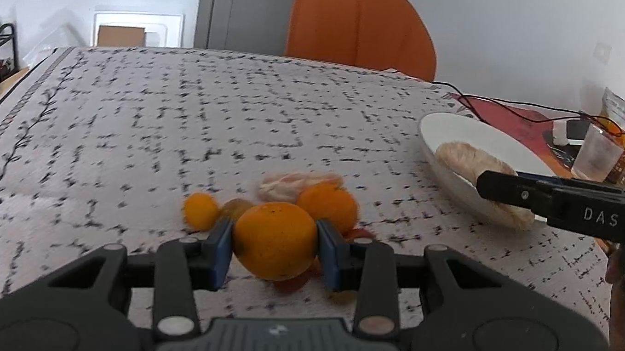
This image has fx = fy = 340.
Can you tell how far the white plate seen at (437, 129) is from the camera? 36.5 cm from the camera.
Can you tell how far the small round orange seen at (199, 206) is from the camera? 21.0 cm from the camera.
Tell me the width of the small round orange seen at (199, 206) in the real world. Probably around 2.3 cm.
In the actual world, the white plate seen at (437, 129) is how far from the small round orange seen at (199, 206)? Roughly 28.6 cm.
